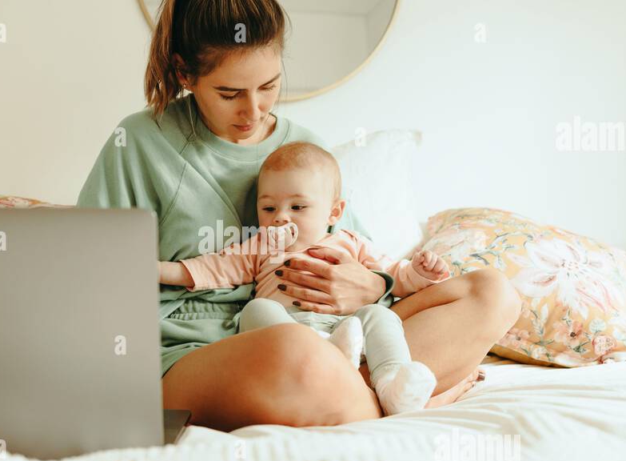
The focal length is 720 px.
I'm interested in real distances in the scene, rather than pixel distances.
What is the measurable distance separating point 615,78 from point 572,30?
0.71 feet

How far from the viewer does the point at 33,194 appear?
1.98m

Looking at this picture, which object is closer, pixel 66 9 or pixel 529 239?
pixel 529 239

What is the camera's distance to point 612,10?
2.50m

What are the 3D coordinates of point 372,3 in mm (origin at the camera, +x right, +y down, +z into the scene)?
(171, -674, 2238)

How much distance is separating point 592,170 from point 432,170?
0.56 meters

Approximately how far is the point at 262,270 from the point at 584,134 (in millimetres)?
1581

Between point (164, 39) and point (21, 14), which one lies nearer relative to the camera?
point (164, 39)

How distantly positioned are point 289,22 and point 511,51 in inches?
29.4

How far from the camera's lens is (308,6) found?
2.16 meters

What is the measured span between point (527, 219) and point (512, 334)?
1.19 ft

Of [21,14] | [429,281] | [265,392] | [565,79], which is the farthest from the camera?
[565,79]

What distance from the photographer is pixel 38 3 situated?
6.56ft

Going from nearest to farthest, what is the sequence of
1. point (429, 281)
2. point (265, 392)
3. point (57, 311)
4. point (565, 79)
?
point (57, 311), point (265, 392), point (429, 281), point (565, 79)

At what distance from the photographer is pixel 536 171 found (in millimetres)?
2405

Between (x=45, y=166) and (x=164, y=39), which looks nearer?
(x=164, y=39)

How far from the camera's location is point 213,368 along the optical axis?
36.8 inches

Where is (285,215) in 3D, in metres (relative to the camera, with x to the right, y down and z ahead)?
(-0.05, -0.03, 1.27)

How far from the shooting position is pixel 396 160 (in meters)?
2.01

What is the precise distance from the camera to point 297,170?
50.1 inches

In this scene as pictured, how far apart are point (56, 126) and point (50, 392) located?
1.46 metres

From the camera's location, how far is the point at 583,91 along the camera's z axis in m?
2.46

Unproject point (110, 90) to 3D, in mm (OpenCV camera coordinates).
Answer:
(-579, -400, 2047)
